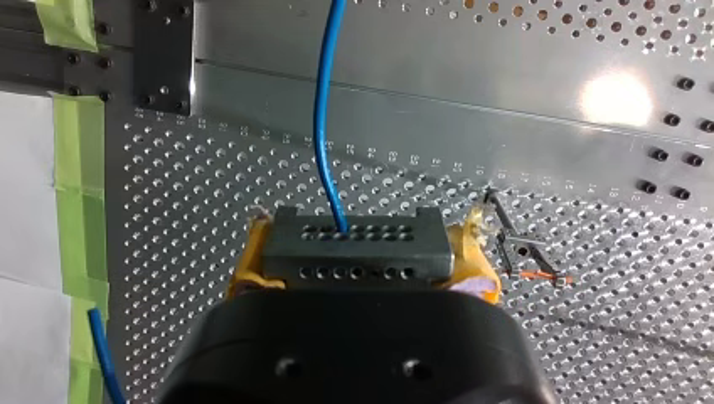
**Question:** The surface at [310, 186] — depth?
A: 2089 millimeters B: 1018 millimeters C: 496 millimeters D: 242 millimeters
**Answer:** C

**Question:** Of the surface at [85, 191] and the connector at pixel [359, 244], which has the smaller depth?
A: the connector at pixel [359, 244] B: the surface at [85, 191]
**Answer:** A

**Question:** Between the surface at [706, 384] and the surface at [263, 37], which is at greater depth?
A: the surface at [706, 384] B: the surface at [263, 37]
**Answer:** A

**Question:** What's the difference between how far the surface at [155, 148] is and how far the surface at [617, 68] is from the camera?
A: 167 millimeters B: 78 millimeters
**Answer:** B

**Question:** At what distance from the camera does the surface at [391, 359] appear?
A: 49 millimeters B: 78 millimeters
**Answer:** B

